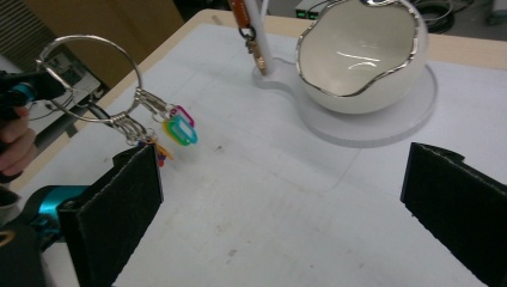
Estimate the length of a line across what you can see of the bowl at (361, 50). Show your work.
Physical span ≈ 12.9 cm
Edges: (297, 56), (426, 56)
Span in the image = 426 - 297 = 129 px
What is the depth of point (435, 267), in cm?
21.6
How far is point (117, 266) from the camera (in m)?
0.068
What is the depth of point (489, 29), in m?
1.158
